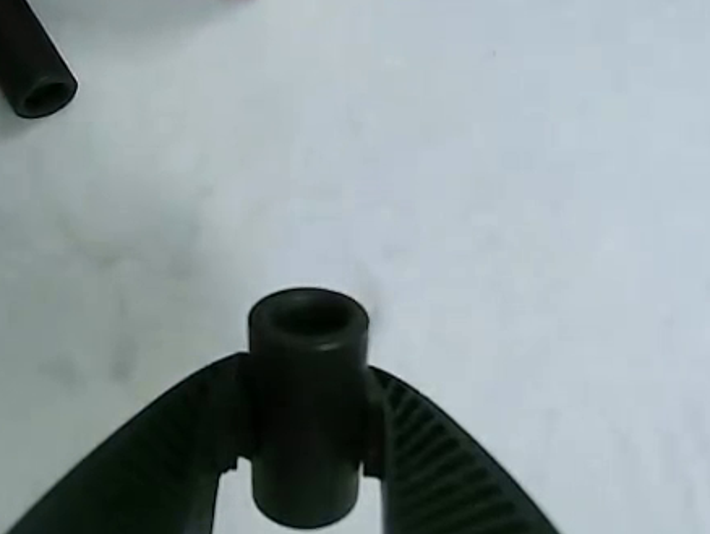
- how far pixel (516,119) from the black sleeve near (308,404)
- 0.120 m.
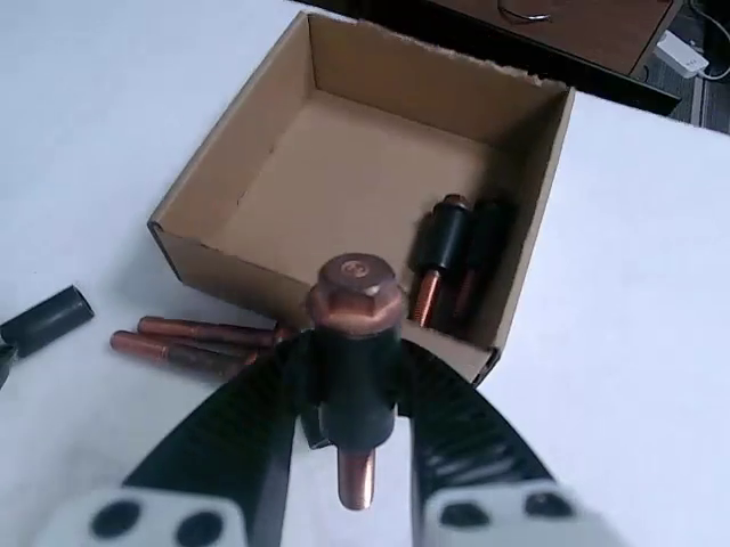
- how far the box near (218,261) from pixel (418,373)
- 0.134 m.
